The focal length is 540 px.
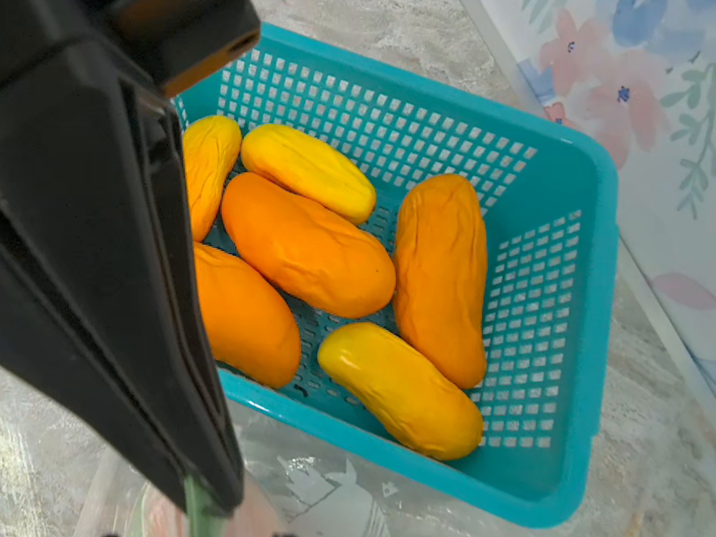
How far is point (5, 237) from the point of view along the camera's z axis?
0.218ft

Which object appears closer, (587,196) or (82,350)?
(82,350)

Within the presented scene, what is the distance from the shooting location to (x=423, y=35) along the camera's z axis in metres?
0.599

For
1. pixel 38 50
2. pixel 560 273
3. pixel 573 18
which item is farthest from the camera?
pixel 573 18

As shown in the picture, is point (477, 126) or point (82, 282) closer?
point (82, 282)

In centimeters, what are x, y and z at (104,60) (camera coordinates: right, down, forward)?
(-3.2, -2.4, 6.2)

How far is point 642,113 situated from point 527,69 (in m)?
0.127

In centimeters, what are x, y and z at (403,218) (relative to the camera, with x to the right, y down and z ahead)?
(3.1, -3.9, 47.2)

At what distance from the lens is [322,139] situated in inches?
19.04

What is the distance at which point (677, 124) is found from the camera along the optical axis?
1.727 ft

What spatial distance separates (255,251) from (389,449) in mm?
166

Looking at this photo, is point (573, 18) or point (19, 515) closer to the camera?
point (19, 515)

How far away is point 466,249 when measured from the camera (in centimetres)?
45.1

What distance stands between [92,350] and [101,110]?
0.117 ft

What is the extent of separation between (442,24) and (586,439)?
411 mm

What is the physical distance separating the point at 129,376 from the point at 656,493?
0.512m

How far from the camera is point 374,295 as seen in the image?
0.419m

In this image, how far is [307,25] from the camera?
1.847 ft

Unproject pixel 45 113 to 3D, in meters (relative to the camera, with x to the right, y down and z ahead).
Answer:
(-0.038, -0.018, 0.059)

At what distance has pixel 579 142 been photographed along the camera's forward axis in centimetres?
45.6

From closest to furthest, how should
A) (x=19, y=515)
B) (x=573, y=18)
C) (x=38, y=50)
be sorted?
(x=38, y=50) < (x=19, y=515) < (x=573, y=18)

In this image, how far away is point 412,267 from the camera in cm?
44.7

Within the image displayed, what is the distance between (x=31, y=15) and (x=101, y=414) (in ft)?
0.186
